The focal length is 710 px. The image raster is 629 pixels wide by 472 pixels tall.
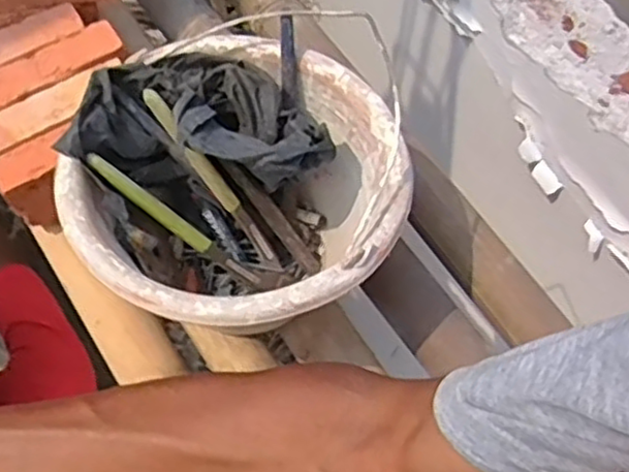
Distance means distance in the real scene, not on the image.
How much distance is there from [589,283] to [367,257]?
2.563 feet

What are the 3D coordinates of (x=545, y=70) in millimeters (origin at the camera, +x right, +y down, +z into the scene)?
(330, -236, 1009)

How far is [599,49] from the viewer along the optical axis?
0.995 m

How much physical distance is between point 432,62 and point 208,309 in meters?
0.920

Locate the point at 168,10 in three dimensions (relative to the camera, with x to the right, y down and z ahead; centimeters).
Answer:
(-16.5, -25.5, 81.0)

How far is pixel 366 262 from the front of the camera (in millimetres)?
493

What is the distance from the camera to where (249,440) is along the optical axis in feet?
1.052

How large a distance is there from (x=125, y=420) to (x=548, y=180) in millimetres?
932

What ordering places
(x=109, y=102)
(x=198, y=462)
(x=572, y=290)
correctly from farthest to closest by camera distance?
(x=572, y=290), (x=109, y=102), (x=198, y=462)

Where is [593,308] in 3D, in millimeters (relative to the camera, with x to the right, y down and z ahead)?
(464, 120, 1166)

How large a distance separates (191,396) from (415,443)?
114mm

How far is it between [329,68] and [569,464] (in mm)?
417

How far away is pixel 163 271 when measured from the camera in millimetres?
587

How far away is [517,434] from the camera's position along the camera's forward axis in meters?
0.238

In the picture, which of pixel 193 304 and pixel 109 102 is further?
pixel 109 102

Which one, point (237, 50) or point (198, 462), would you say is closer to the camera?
point (198, 462)

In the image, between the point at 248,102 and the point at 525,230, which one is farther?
the point at 525,230

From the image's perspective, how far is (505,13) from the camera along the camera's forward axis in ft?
3.392

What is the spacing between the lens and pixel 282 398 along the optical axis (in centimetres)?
33.0

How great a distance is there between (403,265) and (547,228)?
0.608m

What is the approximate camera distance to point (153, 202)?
554 mm

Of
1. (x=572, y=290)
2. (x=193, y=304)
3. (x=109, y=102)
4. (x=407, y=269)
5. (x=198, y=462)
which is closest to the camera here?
(x=198, y=462)

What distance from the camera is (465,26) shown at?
1.109 meters
